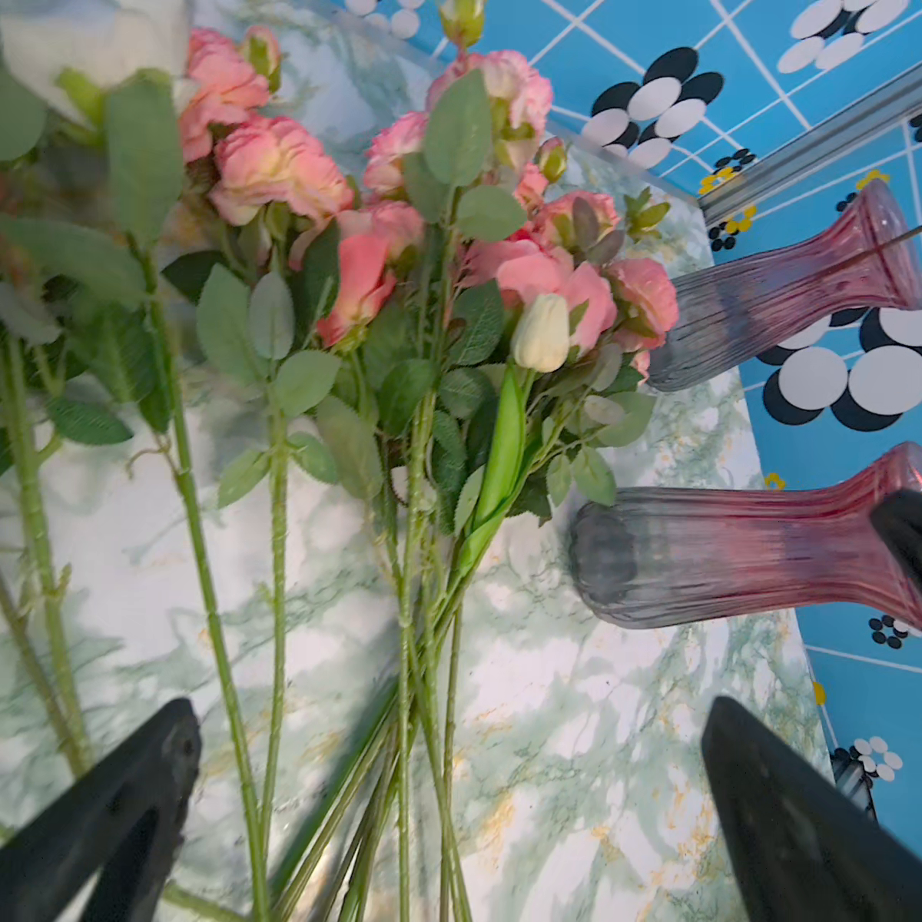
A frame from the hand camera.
- Do you know how wide the broad green leaf located at (142,136) is? Tell me briefly.
- Looks like 1.2 inches.
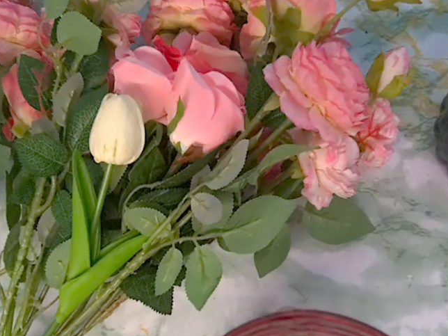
- Do you know how wide the white tulip bud located at (117,128) is? Tell me briefly.
- Looks like 1.3 inches.
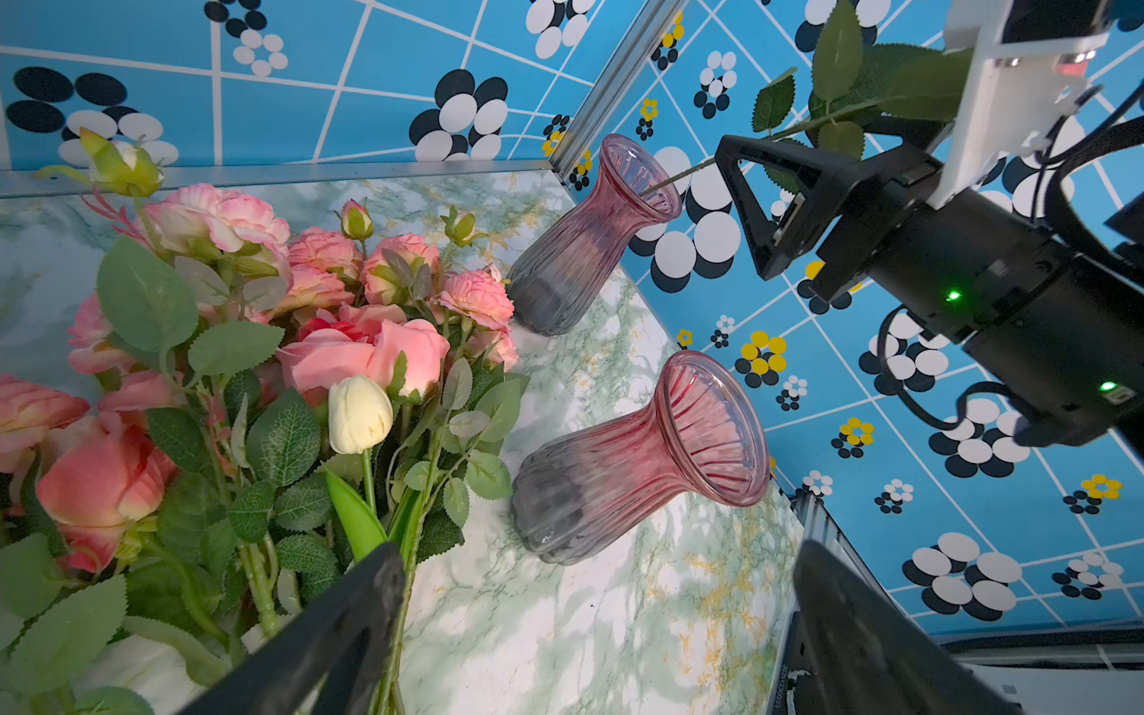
- Do you know how wide the pink bloom located at (474,296) is? Tell me briefly.
- Looks like 1.7 inches.
